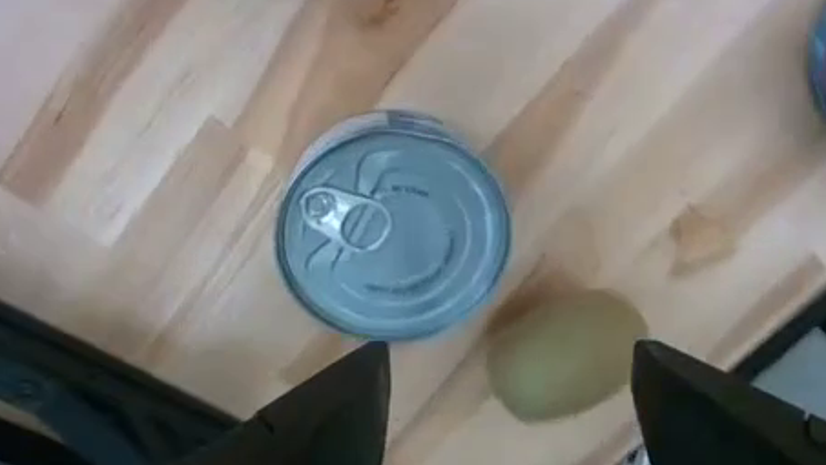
Q1. Swinging the camera to the right, is the kiwi lost from view later or earlier than the middle of the current shot?
A1. Later

Q2. If the robot turns its camera a little to the left, does the kiwi move toward the middle of the view?
A2. No

